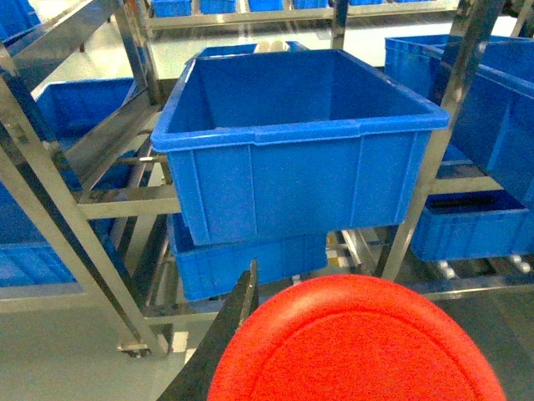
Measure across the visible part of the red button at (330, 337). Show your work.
Physical size ≈ 4.9 cm
Edges: (232, 337), (470, 337)
Size in pixels = 470 − 232 = 238 px
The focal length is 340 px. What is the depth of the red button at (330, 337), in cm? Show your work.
Distance = focal length × physical size / size in pixels = 340 × 4.9 / 238 = 7.0 cm
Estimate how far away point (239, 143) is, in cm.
37.4
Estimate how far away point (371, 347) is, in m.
0.067
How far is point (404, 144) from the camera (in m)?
0.413
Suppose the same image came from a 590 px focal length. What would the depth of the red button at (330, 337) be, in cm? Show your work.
Distance = focal length × physical size / size in pixels = 590 × 4.9 / 238 = 12.1 cm
